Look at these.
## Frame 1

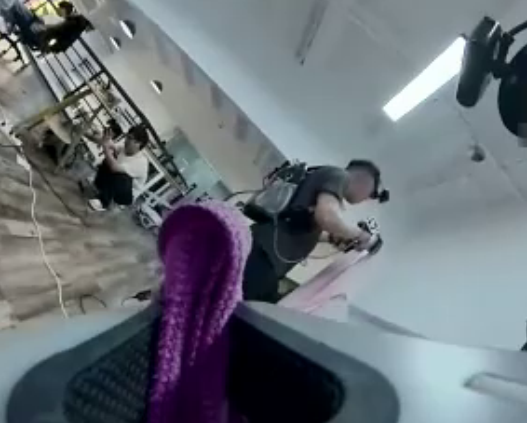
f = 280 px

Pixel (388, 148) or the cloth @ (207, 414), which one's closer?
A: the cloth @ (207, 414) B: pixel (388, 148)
A
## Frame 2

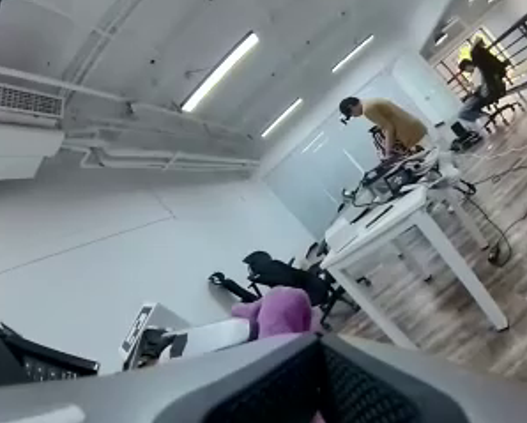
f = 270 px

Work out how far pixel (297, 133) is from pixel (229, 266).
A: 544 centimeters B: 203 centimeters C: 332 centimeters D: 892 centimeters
C
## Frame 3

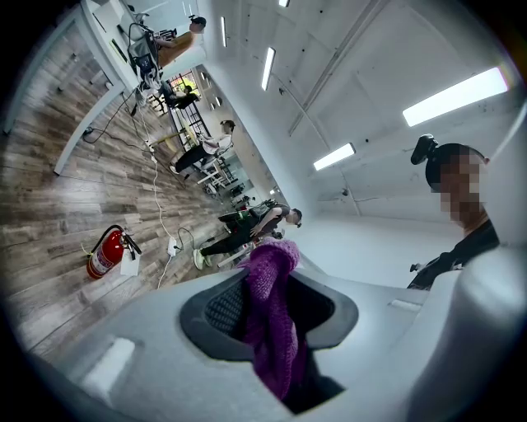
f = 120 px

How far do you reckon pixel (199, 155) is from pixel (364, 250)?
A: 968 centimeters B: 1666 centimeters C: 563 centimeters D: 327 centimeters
D
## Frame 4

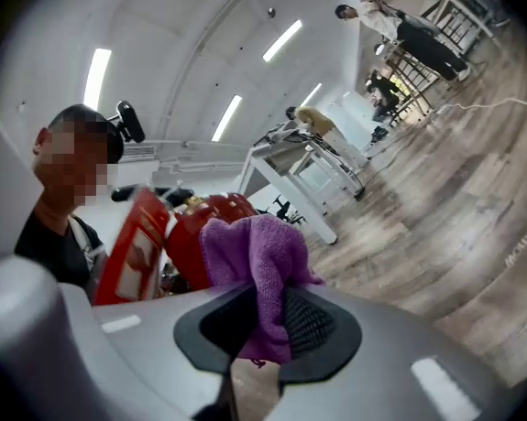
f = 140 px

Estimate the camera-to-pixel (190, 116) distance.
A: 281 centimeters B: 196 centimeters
A
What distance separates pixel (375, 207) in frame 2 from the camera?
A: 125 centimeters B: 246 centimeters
A
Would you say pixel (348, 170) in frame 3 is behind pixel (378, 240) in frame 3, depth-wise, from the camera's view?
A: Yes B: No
A
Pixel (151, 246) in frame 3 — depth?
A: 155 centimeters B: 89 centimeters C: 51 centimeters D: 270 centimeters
B
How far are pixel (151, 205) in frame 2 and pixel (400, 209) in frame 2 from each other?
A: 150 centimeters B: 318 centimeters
B
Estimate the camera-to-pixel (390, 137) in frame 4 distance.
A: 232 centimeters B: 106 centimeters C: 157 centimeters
C
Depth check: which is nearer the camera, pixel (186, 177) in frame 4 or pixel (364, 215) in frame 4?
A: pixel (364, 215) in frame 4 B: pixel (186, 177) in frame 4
A
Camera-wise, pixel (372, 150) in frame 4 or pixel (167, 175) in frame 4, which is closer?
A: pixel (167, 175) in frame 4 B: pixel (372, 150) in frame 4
B
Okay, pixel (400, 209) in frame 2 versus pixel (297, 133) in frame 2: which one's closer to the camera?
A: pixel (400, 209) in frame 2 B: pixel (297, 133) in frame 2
A
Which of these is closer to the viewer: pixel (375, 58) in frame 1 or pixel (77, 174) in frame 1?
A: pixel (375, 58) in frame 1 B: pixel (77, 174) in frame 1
B
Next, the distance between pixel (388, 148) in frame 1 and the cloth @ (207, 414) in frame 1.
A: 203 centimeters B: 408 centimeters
B
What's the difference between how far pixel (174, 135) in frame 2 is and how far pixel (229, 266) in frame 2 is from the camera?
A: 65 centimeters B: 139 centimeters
A
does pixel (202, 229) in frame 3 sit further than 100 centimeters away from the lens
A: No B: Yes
B
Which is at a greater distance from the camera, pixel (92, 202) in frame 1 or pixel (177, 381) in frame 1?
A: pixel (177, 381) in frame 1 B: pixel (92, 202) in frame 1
B
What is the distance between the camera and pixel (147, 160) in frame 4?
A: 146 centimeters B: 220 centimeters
B
